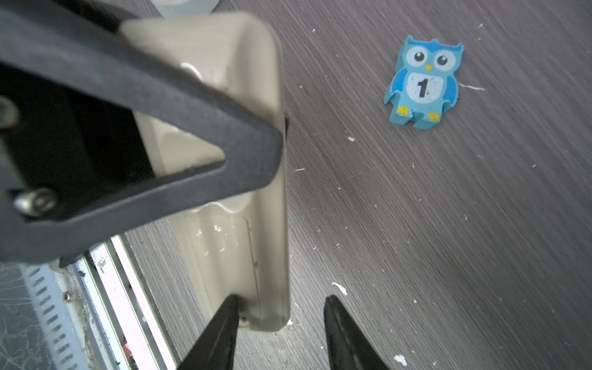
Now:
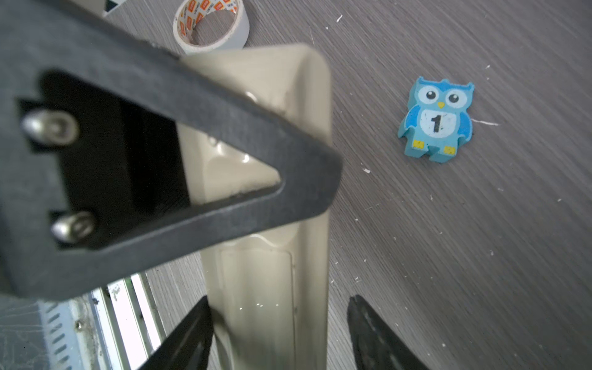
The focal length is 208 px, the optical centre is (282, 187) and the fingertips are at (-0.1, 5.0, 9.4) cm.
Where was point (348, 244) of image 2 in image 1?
[331, 213]
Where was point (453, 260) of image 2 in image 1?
[429, 225]
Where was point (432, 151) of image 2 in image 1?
[416, 117]
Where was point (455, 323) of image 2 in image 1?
[427, 282]
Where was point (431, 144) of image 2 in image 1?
[416, 110]
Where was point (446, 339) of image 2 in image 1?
[417, 296]
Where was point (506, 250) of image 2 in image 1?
[479, 215]
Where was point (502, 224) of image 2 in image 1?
[478, 191]
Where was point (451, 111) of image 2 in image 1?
[438, 75]
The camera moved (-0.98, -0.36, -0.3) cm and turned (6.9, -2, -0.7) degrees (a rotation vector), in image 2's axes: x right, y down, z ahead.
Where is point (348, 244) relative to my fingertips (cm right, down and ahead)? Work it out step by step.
In image 1: (331, 213)
Lens distortion: small
Corrected for the turn = (331, 213) rotated by (-6.9, 2, 0.7) degrees = (339, 240)
Disparity in x = 339 - 348 = -9 px, too small to triangulate
Depth by eye ~ 19.9 cm
Right of the camera ~ 6.4 cm
Down from the camera ~ 5.2 cm
Offset = (right, down, depth) - fingertips = (6.4, 5.2, 19.9) - (-0.1, 5.0, 9.4) = (6.5, 0.2, 10.5) cm
Between the fingers? no
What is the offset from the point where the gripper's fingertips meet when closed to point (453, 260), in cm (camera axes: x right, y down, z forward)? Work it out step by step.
In image 1: (429, 225)
Lens distortion: small
Corrected for the turn = (429, 225) rotated by (-6.9, 2, 0.7) degrees = (444, 255)
Disparity in x = 444 - 453 = -9 px, too small to triangulate
Depth by eye ~ 18.2 cm
Right of the camera ~ 15.1 cm
Down from the camera ~ 6.0 cm
Offset = (right, down, depth) - fingertips = (15.1, 6.0, 18.2) - (-0.1, 5.0, 9.4) = (15.2, 1.0, 8.8) cm
Between the fingers? no
